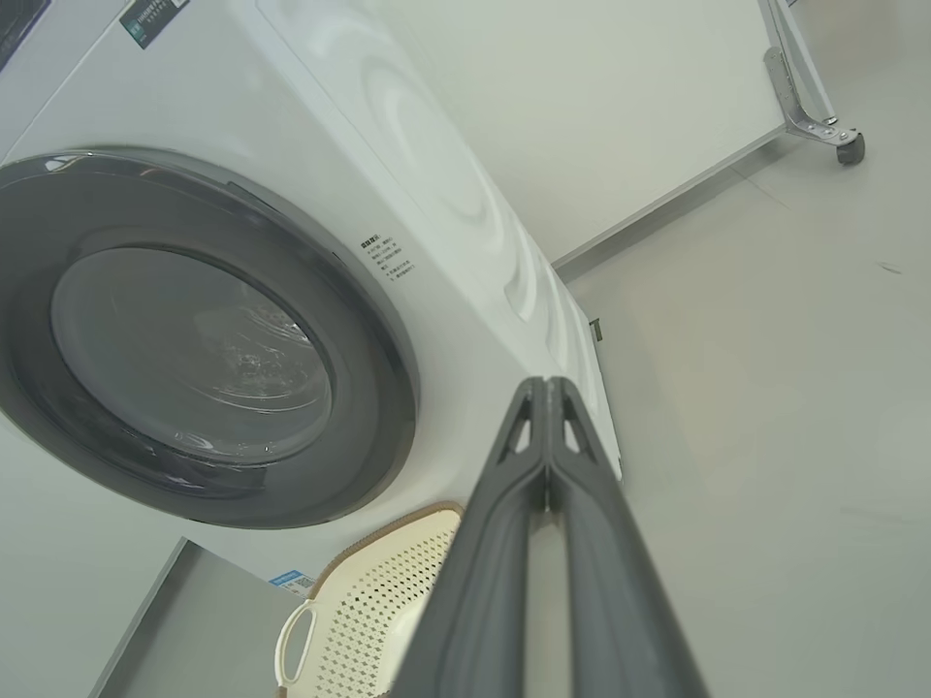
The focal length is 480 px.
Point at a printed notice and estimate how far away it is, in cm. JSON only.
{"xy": [385, 250], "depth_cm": 44.6}
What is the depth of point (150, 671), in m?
1.014
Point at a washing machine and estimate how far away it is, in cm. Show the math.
Position in the image: (239, 279)
Edge pixels: (66, 76), (377, 527)
Size in pixels = sqrt((377 - 66)**2 + (527 - 76)**2) = 548 px
Actual size ~ 57.3 cm
Depth = focal length * actual size / size in pixels = 480 * 57.3 / 548 = 50.2 cm
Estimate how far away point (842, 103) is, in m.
1.081
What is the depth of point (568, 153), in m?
0.982
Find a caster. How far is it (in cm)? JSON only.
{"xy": [850, 153], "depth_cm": 86.8}
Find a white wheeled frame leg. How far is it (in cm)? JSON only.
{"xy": [786, 56], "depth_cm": 90.2}
